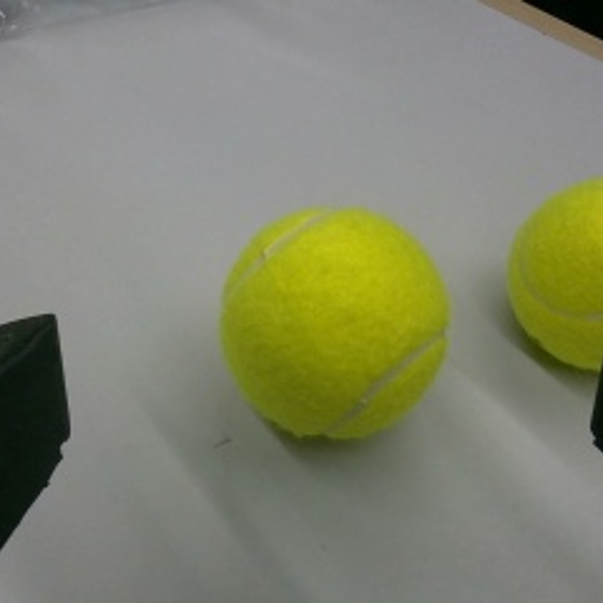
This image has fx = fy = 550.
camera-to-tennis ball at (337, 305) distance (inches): 5.1
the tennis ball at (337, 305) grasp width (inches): 2.3
